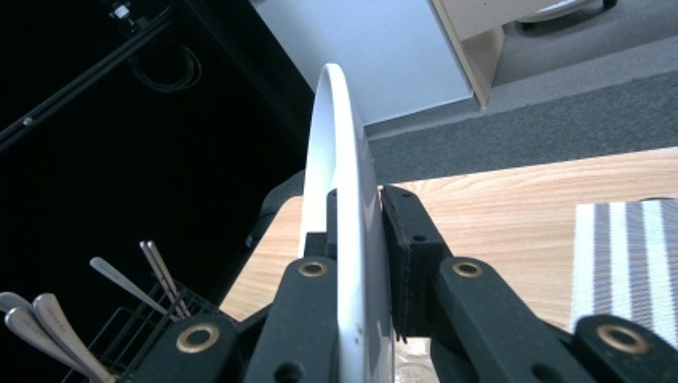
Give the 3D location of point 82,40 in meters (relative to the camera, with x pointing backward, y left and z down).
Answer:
(-1.186, 0.879, -0.523)

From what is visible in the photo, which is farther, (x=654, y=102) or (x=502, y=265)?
(x=654, y=102)

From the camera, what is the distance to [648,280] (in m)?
0.261

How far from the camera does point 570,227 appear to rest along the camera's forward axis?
323 mm

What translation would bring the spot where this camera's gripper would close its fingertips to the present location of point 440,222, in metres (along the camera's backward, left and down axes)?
(-0.308, -0.116, 0.029)

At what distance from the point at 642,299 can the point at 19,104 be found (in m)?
1.495

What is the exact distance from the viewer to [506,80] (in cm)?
155.5

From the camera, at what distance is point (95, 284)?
3.983 ft

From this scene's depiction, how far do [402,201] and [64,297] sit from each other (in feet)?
4.742

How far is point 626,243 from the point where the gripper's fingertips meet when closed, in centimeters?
29.2

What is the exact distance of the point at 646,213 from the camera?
29.3 centimetres

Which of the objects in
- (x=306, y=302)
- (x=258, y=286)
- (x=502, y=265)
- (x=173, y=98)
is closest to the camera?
(x=306, y=302)

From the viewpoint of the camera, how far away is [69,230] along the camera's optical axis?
1.162m

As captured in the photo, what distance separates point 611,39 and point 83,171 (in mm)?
2014

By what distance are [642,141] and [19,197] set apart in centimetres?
186.4

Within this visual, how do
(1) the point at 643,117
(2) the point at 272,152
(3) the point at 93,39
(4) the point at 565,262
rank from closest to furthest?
(4) the point at 565,262 < (1) the point at 643,117 < (3) the point at 93,39 < (2) the point at 272,152

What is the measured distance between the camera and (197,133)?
4.907 ft

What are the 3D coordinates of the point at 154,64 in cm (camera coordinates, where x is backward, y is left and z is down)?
(-134.9, 71.5, -50.0)

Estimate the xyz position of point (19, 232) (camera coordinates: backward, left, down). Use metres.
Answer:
(-1.067, 0.983, 0.125)

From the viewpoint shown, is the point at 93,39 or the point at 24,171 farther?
the point at 93,39

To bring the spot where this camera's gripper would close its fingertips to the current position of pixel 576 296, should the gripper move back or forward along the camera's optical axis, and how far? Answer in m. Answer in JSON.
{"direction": "forward", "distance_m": 0.170}

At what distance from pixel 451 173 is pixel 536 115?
1.231ft

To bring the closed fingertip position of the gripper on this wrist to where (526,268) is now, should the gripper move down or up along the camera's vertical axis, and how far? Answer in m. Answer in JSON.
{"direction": "down", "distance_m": 0.063}

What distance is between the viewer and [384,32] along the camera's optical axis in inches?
57.12

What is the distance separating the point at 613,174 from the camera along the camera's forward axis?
0.334 m

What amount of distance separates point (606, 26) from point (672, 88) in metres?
0.518

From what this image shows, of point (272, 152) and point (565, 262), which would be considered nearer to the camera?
point (565, 262)
